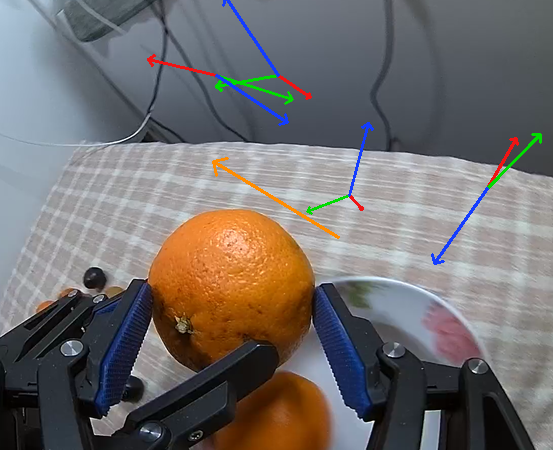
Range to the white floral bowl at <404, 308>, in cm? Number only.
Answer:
16.7
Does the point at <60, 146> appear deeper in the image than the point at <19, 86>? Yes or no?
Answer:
Yes
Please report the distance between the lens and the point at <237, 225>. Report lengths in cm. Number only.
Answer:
11.6
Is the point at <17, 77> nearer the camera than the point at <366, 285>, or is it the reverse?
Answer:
point at <366, 285>
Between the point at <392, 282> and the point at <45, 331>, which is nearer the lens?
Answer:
point at <45, 331>
